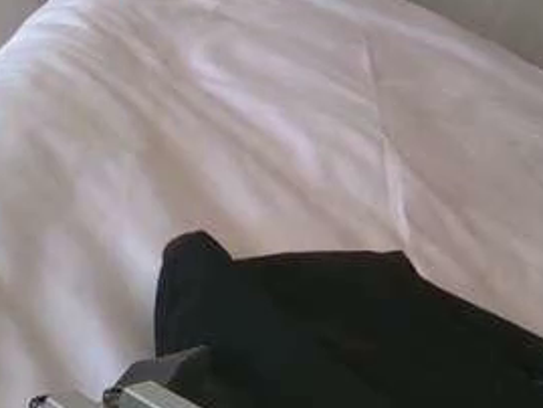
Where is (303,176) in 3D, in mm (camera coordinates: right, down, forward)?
(25, -20, 582)

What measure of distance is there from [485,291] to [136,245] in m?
0.240

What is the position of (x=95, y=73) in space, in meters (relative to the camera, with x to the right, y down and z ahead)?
(-0.125, -0.094, 0.586)

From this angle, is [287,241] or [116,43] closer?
[287,241]

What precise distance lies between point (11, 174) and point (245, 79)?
31.2cm

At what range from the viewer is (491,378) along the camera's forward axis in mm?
421

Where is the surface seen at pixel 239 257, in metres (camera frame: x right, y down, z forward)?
(-0.017, 0.030, 0.449)

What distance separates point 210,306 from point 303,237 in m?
0.143

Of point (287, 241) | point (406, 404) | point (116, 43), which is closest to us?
point (406, 404)

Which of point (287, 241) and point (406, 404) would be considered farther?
point (287, 241)

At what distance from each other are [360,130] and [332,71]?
129 mm

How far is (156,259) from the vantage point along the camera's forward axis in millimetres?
420

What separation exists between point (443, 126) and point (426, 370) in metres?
0.439

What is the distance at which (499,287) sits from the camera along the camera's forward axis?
0.544 meters

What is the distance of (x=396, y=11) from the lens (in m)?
1.190

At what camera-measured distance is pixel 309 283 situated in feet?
1.391

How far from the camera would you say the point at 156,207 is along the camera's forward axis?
0.460m

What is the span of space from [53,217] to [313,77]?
0.386m

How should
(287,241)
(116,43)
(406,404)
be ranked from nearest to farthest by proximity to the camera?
(406,404) < (287,241) < (116,43)

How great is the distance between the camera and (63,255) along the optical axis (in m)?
0.395

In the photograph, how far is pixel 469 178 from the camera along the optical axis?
0.699m

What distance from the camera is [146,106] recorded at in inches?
22.99

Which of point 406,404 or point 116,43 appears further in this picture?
point 116,43
